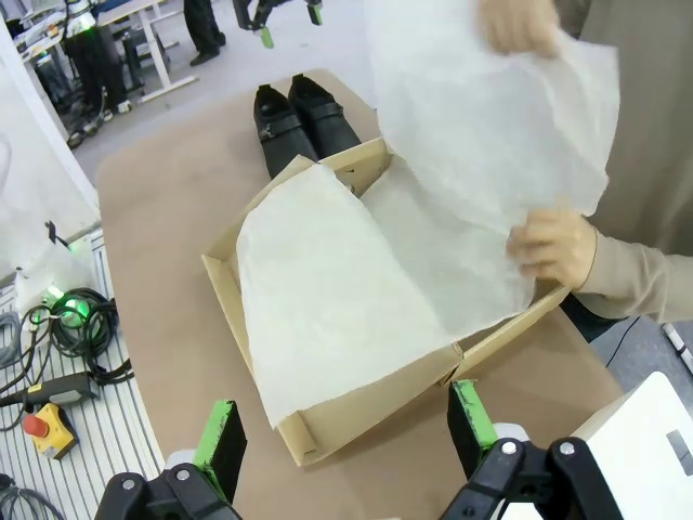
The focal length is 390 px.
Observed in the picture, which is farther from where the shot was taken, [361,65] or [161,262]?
[361,65]

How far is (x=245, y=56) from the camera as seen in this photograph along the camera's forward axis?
246.9 cm

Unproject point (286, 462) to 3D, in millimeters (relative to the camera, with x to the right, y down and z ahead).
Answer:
(-67, 234, 448)

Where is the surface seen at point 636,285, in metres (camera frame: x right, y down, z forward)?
(0.317, 0.014, 0.342)

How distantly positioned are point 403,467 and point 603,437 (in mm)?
229

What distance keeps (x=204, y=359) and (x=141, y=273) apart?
0.222 meters

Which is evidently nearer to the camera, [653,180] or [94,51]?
[653,180]

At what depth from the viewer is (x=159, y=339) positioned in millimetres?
564

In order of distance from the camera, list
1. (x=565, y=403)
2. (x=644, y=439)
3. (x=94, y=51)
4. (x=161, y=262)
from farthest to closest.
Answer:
1. (x=94, y=51)
2. (x=161, y=262)
3. (x=565, y=403)
4. (x=644, y=439)

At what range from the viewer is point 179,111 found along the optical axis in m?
2.222

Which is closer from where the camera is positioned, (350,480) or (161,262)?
(350,480)

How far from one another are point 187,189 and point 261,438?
1.619 ft

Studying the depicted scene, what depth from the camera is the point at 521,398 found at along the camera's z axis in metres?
0.430

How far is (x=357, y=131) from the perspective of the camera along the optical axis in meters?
0.711

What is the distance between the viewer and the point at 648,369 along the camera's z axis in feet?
3.034

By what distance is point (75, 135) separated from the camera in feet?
7.268

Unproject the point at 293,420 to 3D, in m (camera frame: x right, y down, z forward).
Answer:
(-0.057, 0.181, 0.458)

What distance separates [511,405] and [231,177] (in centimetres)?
60.6

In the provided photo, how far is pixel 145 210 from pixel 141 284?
17.7cm

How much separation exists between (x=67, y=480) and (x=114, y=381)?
0.686 feet

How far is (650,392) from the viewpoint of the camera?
0.968 feet

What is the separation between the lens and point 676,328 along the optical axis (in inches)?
37.06

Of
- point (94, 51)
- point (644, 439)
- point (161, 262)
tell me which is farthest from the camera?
point (94, 51)
